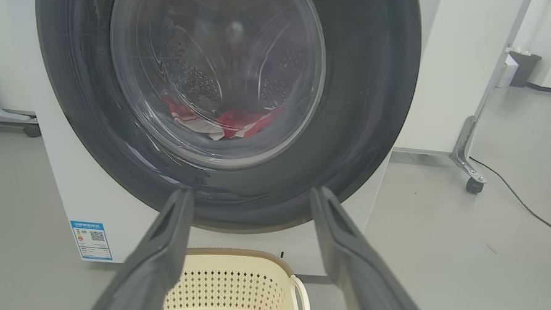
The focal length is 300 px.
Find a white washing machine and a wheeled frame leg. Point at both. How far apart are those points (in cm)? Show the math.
White washing machine: at (218, 40), depth: about 45.6 cm
Wheeled frame leg: at (476, 182), depth: about 97.2 cm
Gap across the image: about 84.1 cm
Depth gap = 97.2 - 45.6 = 51.6 cm
Distance = sqrt(gap across the image^2 + depth gap^2) = sqrt(84.1^2 + 51.6^2) = 98.7 cm
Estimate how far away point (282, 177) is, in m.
0.424
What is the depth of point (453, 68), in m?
0.941
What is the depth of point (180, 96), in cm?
50.5
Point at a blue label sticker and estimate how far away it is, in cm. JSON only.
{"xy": [89, 231], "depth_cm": 55.8}
